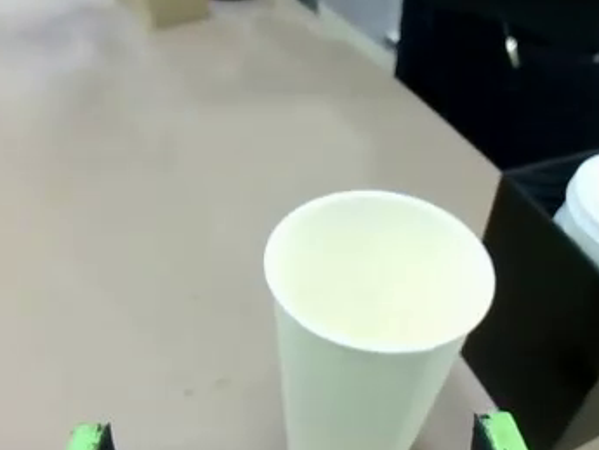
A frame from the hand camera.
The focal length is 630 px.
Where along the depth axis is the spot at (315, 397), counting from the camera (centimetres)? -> approximately 24.1 centimetres
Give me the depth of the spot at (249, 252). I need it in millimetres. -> approximately 475 millimetres
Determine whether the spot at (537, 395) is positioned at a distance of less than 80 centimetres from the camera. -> yep
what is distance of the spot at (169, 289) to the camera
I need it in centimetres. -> approximately 44.3 centimetres
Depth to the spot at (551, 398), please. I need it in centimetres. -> approximately 32.1 centimetres
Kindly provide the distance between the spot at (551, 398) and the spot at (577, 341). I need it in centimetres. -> approximately 4.6 centimetres
